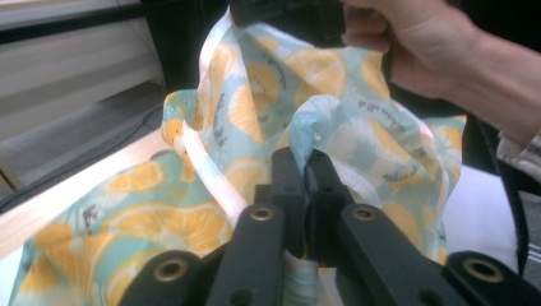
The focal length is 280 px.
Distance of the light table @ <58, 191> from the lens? It's 0.41 m away.
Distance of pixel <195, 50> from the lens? It's 1.35 m away.
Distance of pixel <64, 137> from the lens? It's 1.56 m away.
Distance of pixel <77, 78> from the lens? It's 1.31 m away.
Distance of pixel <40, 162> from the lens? It's 1.40 m away.
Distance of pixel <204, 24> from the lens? It's 1.27 m away.
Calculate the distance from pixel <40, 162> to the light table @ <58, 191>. 1.31 m
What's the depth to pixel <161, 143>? 0.52 m or so.
